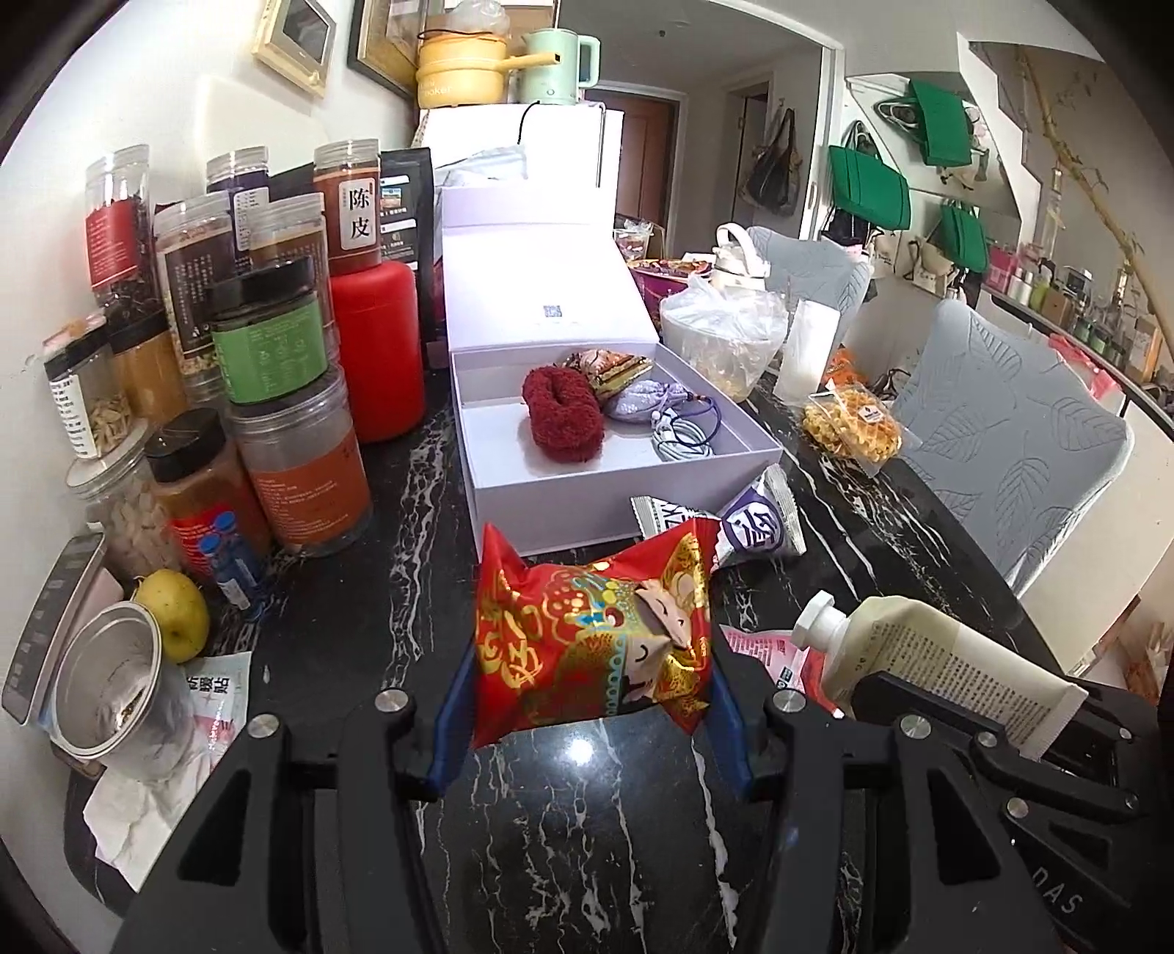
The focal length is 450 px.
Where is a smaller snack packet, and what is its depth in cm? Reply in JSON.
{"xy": [760, 521], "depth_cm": 27.2}
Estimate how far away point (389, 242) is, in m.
0.381
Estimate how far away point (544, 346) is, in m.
0.430
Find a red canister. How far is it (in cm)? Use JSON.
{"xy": [376, 316], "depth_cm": 31.3}
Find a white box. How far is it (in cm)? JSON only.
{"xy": [540, 286], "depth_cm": 46.0}
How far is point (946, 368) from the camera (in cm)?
55.5
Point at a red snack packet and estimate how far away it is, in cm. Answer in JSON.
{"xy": [605, 637], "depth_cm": 8.6}
